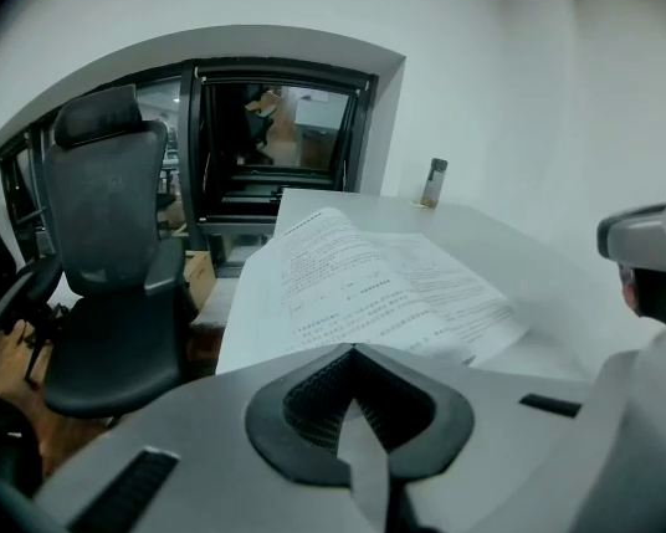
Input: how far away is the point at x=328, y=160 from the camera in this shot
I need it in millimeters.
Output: That's 1418 mm.
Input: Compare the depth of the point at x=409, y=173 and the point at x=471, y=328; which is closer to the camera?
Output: The point at x=471, y=328, it seems.
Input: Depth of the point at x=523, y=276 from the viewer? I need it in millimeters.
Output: Roughly 252 mm.
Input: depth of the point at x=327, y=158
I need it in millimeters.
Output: I'd say 1402 mm.
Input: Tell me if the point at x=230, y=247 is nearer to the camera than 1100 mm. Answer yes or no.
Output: No.
